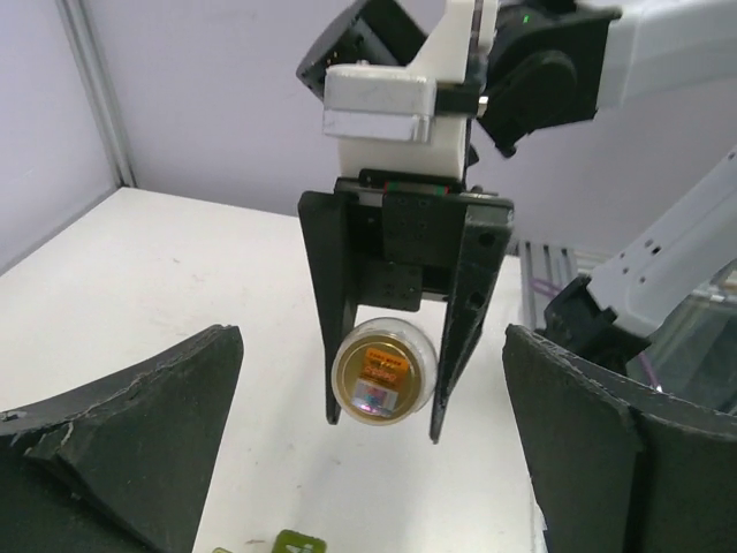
### is it lined up with the container at <385, 365> within 0.9 inches or not
no

### What's the remaining forward stroke to the container at <385, 365>? (Unit: inches)
Around 0.5 inches to go.

